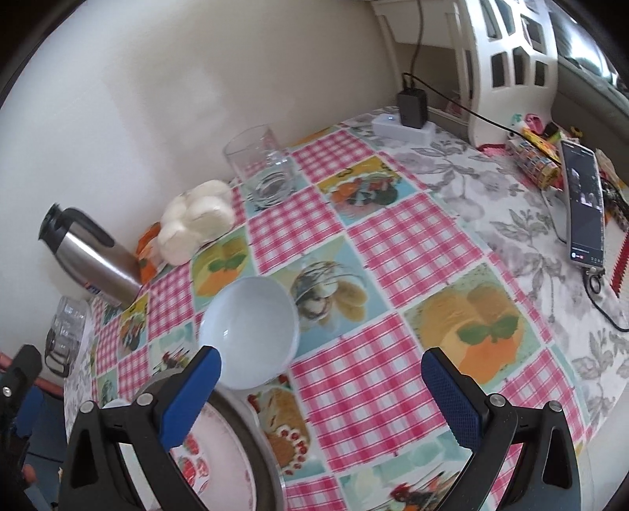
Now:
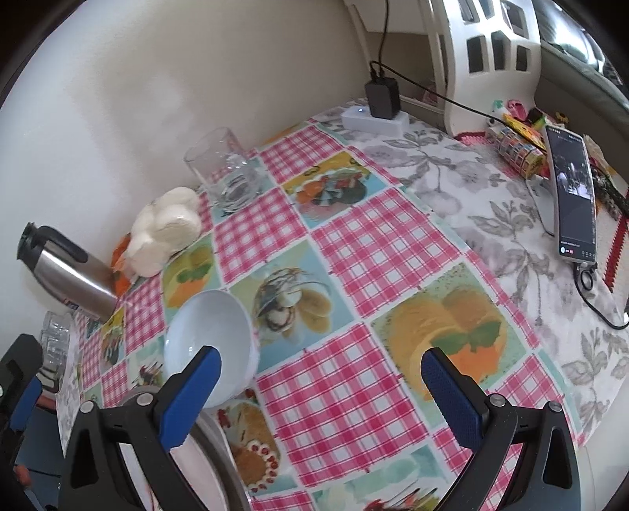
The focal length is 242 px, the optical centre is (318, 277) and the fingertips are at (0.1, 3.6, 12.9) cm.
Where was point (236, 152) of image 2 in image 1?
[274, 149]
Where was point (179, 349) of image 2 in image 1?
[213, 333]
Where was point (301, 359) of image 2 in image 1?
[337, 346]
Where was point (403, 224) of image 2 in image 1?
[432, 226]
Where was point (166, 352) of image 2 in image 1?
[198, 336]
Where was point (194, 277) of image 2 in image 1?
[227, 267]
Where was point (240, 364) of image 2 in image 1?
[280, 348]
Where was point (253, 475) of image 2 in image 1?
[280, 461]
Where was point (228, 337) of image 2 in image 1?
[266, 322]
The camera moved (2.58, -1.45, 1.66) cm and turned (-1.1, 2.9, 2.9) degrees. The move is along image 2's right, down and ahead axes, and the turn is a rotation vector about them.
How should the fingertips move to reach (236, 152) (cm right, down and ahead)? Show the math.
Match in image 1: (274, 149)
Lens distortion: too large to triangulate
Depth by eye: about 27.1 cm
Right of the camera: about -10.8 cm
Down from the camera: about -16.2 cm
From the fingertips = (right, down, depth) - fingertips = (-10.8, -16.2, 27.1) - (0.1, 3.6, 12.9) = (-10.9, -19.8, 14.2) cm
Between the fingers? no
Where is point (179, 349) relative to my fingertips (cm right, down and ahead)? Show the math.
Match in image 1: (213, 333)
Lens distortion: too large to triangulate
Depth by eye: about 21.4 cm
Right of the camera: about -14.6 cm
Down from the camera: about 7.5 cm
From the fingertips = (right, down, depth) - fingertips = (-14.6, 7.5, 21.4) - (0.1, 3.6, 12.9) = (-14.7, 3.9, 8.5) cm
Between the fingers? no
